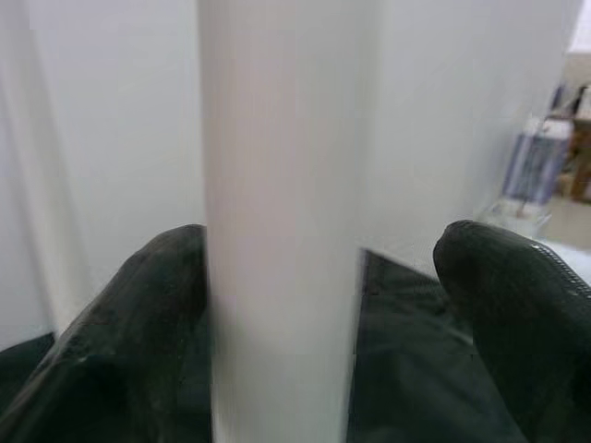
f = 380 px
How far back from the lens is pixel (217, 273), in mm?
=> I'd estimate 82 mm.
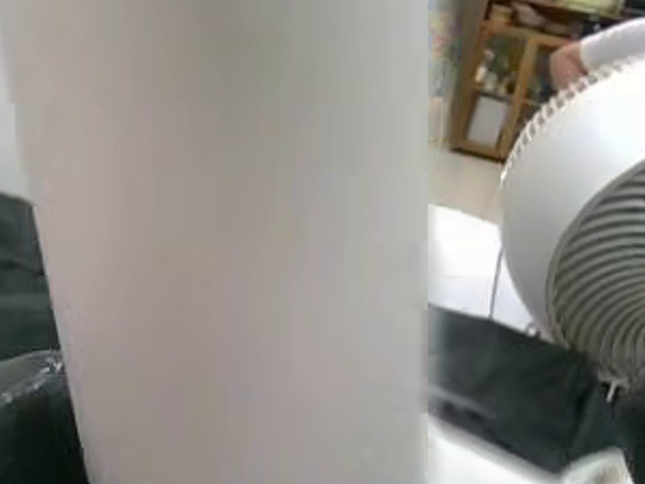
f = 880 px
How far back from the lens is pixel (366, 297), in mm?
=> I'd estimate 69 mm.
